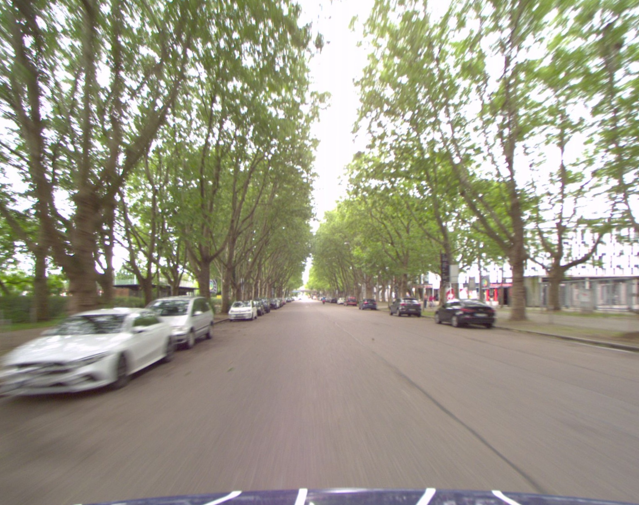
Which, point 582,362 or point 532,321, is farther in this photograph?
point 532,321

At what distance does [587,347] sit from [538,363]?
4606mm

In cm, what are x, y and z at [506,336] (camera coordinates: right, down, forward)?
(743, 339, 1507)

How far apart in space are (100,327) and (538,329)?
1721cm

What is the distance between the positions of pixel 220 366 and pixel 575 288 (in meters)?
42.1

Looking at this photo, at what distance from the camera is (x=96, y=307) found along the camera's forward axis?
1173 centimetres

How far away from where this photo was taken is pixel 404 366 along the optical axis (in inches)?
331

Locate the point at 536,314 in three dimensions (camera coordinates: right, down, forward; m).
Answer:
(15.17, 4.43, 26.80)

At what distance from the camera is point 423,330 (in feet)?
56.0

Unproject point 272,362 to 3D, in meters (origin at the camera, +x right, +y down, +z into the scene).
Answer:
(-1.21, 2.82, 9.28)

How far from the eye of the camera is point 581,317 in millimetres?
22922

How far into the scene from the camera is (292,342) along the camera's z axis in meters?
13.3

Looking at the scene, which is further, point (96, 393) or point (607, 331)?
point (607, 331)

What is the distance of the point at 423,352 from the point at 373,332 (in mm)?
5584

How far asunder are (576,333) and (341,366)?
1175cm

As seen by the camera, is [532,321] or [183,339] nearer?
[183,339]

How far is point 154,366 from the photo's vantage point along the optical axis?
8.06 metres

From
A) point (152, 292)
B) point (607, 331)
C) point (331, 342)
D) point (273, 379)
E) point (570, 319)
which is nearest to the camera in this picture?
point (273, 379)

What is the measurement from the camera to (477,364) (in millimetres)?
8797

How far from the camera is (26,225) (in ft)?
96.3

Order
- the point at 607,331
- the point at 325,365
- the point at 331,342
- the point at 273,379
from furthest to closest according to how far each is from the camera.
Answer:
the point at 607,331
the point at 331,342
the point at 325,365
the point at 273,379

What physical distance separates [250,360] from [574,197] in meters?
32.0

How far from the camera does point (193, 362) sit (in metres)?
9.88
